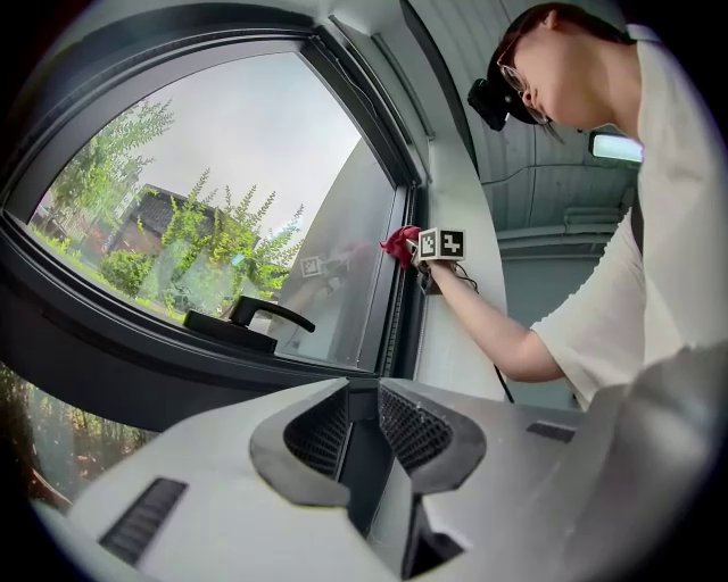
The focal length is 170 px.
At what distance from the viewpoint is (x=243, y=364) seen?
145mm

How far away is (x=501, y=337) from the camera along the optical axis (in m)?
0.252

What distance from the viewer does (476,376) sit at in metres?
0.333

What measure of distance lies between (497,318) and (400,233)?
1.150 feet

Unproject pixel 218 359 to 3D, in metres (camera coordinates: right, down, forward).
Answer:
(-0.130, 0.061, 0.124)

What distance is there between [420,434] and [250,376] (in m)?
0.162

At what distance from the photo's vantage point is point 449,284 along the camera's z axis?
334mm

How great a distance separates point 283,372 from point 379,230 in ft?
1.847

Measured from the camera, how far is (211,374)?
0.116 m

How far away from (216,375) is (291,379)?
8.5cm

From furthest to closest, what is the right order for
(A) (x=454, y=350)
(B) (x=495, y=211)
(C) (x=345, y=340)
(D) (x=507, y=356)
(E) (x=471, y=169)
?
(B) (x=495, y=211), (E) (x=471, y=169), (C) (x=345, y=340), (A) (x=454, y=350), (D) (x=507, y=356)

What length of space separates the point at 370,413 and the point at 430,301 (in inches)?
13.20

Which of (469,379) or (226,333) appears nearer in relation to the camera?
(226,333)

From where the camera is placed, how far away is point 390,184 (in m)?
0.686

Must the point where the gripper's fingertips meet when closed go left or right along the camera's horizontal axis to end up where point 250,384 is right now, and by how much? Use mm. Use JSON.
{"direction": "left", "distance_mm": 123}

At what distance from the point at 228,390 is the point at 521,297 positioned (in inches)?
85.83

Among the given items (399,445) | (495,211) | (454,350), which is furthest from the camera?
(495,211)

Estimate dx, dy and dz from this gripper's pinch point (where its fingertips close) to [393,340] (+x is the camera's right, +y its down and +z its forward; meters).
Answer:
(0.070, 0.065, 0.311)

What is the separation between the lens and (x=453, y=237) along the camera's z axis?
310mm

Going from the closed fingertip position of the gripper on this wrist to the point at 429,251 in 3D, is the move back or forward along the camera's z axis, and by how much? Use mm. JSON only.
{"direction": "forward", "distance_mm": 229}

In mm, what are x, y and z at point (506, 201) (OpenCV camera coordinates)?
(1354, -862, 1208)

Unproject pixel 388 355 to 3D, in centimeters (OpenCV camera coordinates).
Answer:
(6.6, 15.3, 40.9)

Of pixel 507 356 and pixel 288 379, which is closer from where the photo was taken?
pixel 288 379

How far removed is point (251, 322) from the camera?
205 millimetres

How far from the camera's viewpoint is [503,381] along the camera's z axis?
288 mm

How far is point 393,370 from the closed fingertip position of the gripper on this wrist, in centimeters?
33.3
